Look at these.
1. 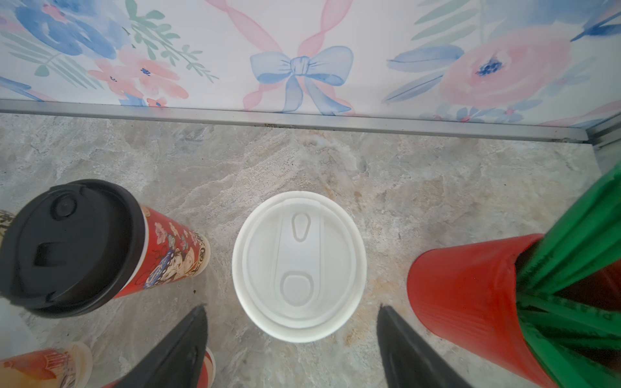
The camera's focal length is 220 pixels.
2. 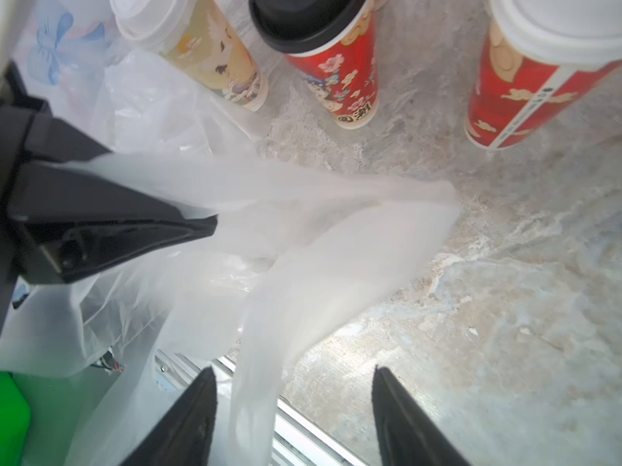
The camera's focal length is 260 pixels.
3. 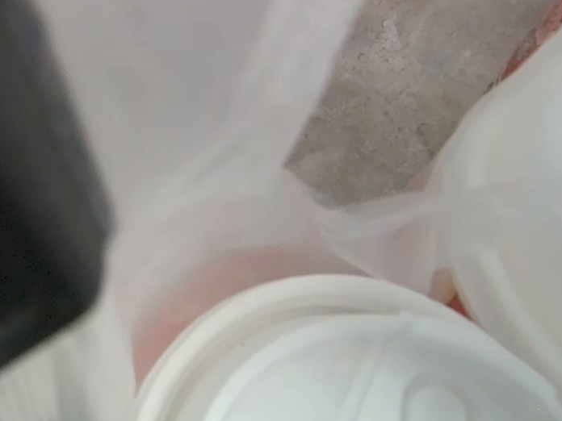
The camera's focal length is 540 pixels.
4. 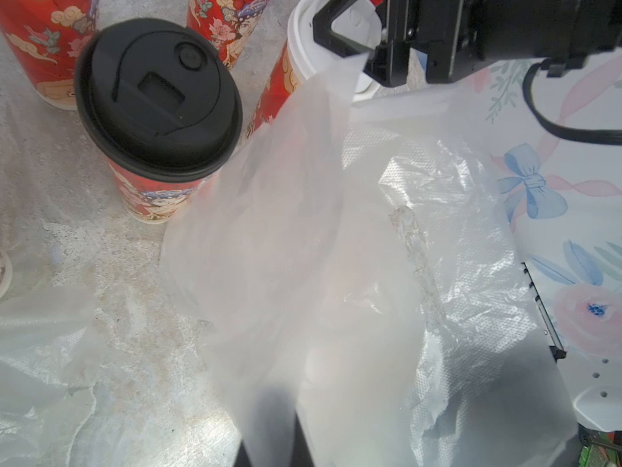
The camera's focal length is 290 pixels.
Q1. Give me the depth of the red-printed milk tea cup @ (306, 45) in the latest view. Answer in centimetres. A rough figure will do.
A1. 22

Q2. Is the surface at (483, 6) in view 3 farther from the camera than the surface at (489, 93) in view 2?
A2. Yes

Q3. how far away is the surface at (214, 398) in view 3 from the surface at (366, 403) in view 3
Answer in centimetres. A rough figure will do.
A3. 3

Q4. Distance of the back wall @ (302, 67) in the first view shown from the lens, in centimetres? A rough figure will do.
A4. 31

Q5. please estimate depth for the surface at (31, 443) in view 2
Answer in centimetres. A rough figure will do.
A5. 53

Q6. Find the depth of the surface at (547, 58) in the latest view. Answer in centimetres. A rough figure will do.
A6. 16

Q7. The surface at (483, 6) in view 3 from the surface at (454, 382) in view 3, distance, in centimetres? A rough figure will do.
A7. 33

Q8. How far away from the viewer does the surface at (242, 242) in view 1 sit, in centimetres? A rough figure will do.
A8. 15

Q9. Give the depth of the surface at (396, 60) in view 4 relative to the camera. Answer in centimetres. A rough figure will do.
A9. 18

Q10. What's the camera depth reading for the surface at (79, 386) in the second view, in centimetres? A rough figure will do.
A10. 49

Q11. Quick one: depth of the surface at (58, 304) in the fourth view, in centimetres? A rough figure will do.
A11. 23

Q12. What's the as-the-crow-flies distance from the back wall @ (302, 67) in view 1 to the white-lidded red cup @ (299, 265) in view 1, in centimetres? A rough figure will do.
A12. 27

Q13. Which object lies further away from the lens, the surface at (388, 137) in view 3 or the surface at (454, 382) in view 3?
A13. surface at (388, 137) in view 3

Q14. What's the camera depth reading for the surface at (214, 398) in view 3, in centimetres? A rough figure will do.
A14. 11

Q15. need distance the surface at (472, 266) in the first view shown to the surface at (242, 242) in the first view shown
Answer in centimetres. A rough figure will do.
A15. 20

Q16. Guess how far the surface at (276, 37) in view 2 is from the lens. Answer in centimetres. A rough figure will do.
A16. 19

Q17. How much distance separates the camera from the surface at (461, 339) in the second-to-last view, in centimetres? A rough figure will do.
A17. 12

